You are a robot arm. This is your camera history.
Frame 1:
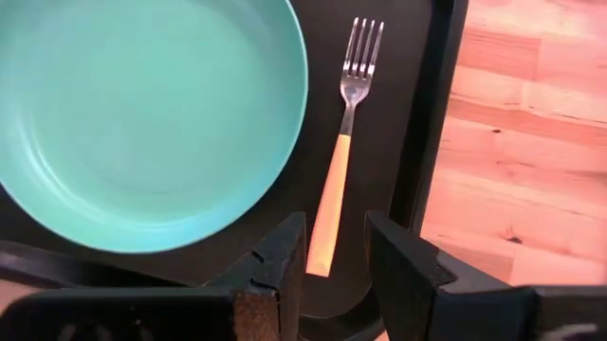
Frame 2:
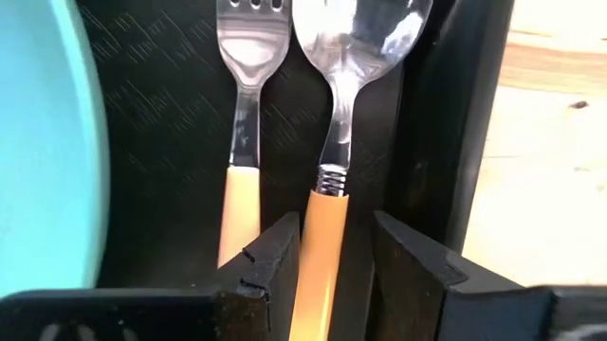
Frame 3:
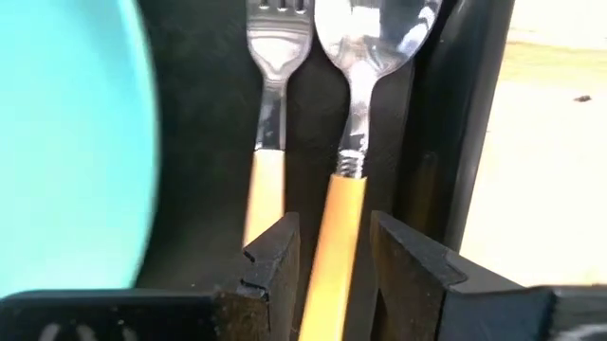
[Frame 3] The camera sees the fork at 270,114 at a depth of 11 centimetres.
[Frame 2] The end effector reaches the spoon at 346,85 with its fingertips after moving 0 centimetres right, 5 centimetres up and 1 centimetre forward.
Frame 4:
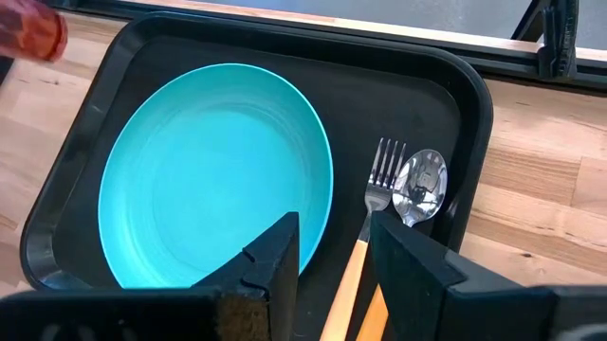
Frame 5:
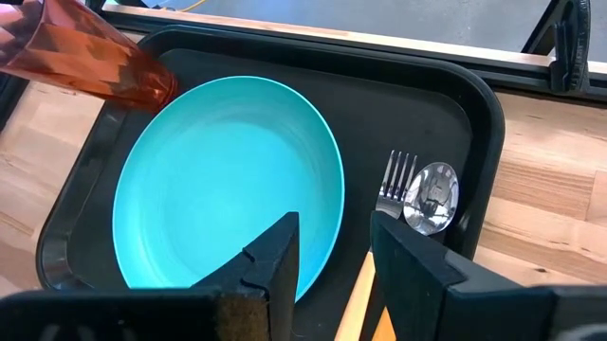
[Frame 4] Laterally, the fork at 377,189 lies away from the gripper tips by 5 centimetres right.
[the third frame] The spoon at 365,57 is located 6 centimetres from the end effector's fingertips.
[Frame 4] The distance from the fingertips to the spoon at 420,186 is 17 centimetres.
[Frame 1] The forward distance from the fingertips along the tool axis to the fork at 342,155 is 13 centimetres.
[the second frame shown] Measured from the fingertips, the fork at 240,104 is 5 centimetres away.
